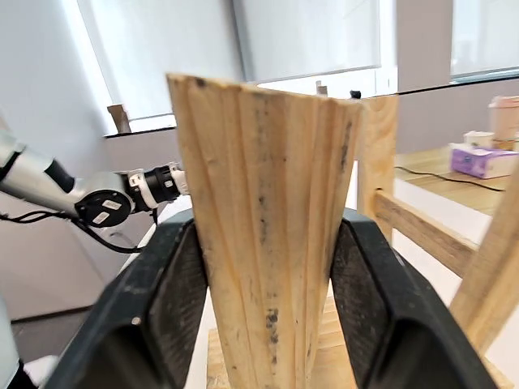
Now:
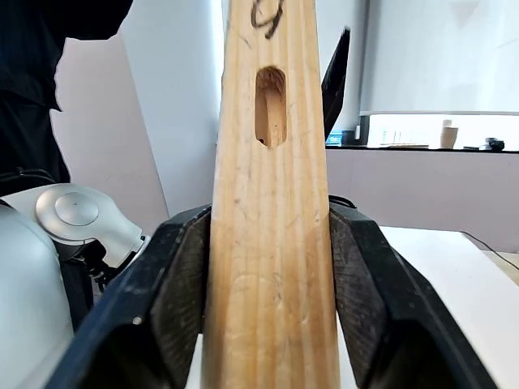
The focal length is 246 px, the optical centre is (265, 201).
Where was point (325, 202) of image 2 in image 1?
moved
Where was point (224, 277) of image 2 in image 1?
moved
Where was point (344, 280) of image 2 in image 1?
on the gripper
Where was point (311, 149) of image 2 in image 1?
moved
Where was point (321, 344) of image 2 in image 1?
moved
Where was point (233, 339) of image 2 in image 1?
moved
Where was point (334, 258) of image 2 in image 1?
on the gripper
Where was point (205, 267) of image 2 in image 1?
on the gripper
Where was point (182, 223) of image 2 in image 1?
on the gripper
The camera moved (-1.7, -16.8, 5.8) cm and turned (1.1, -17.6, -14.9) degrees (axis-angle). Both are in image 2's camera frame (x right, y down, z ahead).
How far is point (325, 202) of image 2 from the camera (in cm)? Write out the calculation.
In image 1: it moved, so can't triangulate
Estimated depth ≈ 8.2 cm
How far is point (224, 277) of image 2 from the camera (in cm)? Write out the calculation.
In image 1: it moved, so can't triangulate
Estimated depth ≈ 7.3 cm
